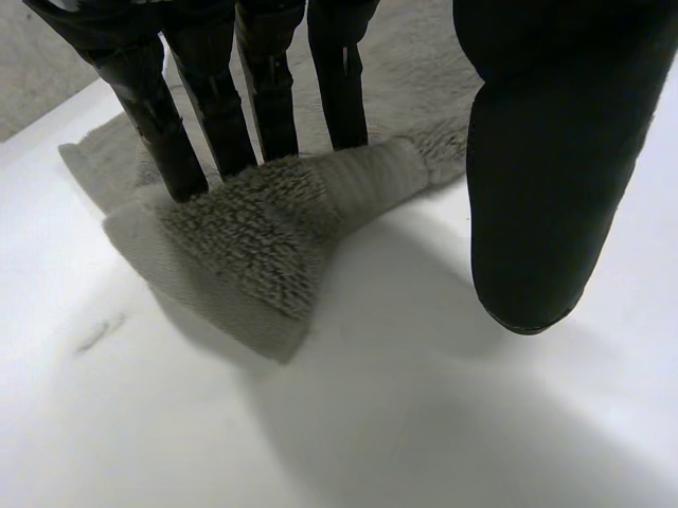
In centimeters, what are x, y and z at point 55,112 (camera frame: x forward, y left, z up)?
(58.8, 40.6, 20.7)

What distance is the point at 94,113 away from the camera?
1.697 feet

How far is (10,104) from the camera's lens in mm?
580

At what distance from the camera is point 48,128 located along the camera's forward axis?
54.6 cm

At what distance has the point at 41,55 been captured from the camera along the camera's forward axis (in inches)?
22.74

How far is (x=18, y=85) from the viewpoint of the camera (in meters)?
0.577

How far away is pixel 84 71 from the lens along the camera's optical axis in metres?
0.610

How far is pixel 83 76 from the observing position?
2.010 ft

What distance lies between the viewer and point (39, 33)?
0.566 metres

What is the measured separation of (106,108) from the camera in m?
0.517
